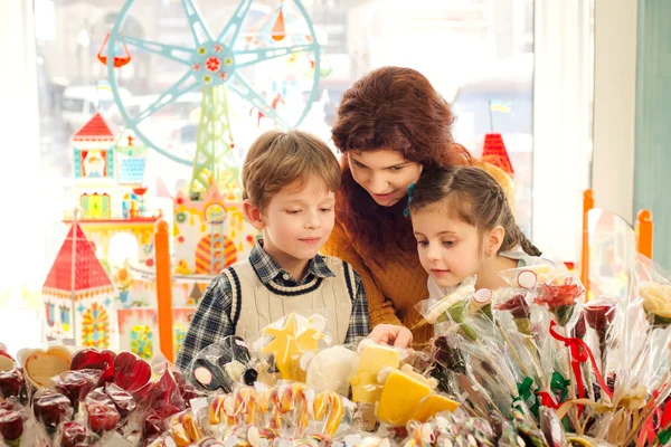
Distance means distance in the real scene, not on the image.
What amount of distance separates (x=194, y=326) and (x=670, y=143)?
2381mm

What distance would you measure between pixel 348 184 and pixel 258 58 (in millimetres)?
1319

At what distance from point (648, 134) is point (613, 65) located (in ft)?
1.23

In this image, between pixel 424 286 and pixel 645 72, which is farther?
pixel 645 72

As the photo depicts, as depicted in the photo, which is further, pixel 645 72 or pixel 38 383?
pixel 645 72

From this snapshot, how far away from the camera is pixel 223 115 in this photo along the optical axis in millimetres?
2982

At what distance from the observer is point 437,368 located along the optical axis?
3.70 ft

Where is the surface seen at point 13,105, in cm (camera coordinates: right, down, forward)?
(-150, -55, 343)

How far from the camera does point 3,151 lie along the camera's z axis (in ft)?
11.2

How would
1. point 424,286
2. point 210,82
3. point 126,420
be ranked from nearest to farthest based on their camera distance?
point 126,420, point 424,286, point 210,82

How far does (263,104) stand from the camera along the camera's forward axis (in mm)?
3092

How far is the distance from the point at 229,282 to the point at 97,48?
92.1 inches

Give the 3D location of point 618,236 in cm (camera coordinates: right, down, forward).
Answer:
(120, 5, 310)

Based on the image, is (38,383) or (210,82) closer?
(38,383)

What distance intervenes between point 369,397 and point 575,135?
278 cm

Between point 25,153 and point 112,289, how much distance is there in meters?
1.07

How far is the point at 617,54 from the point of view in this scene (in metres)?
3.40

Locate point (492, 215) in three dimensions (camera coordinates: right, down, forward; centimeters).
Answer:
(33, -2, 156)

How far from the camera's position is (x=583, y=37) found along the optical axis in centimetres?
345

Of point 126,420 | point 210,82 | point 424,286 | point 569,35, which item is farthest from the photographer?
point 569,35

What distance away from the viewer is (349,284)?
65.1 inches

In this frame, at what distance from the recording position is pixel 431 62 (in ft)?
11.5

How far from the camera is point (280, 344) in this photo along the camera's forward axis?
1.10m
